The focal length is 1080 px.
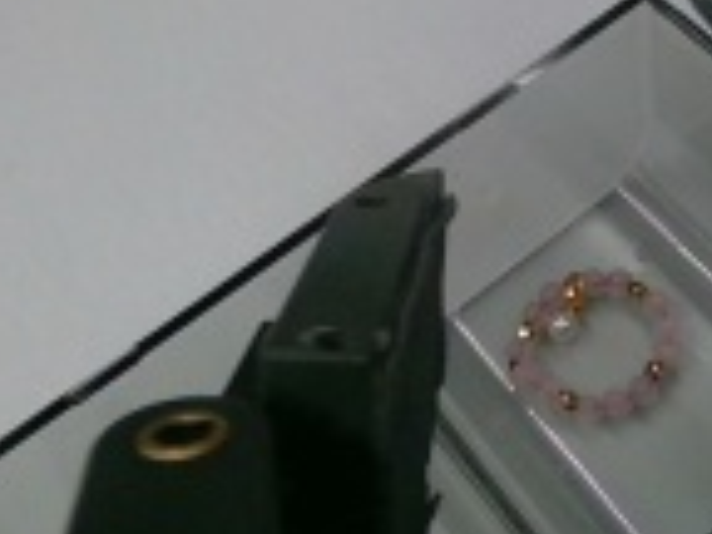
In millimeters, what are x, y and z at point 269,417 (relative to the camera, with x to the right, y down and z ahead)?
(-5, 10, 73)

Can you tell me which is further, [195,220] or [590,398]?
[195,220]

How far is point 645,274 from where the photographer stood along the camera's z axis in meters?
0.177

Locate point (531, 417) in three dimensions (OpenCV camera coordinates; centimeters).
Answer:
(2.8, 2.4, 17.2)

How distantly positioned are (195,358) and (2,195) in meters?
0.104

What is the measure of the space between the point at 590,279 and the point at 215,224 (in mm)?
72

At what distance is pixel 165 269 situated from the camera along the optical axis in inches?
8.14

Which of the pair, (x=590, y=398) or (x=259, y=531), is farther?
(x=590, y=398)

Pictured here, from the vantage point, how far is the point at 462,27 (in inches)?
8.39

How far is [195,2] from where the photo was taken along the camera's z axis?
0.236 metres

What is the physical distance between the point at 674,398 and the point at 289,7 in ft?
0.384

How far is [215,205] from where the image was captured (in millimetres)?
210

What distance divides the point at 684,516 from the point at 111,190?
0.410 feet

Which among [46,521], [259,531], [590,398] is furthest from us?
[590,398]

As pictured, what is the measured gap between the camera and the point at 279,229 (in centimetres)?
20.3

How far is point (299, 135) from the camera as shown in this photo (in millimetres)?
212

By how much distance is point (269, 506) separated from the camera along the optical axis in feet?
0.210
